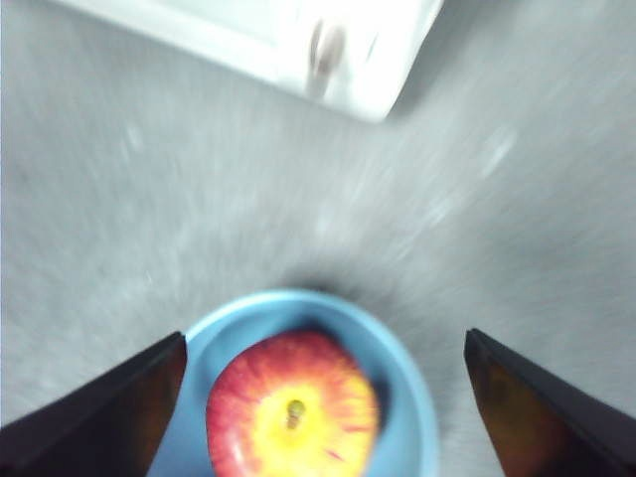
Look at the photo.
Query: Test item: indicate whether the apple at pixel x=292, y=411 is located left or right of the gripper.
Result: left
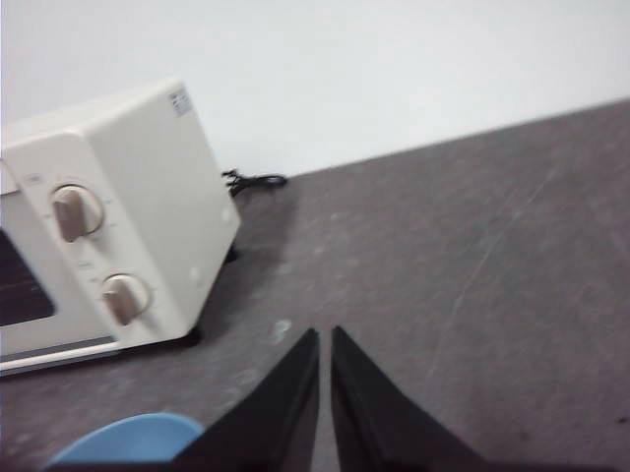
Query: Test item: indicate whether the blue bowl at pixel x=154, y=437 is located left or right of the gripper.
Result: left
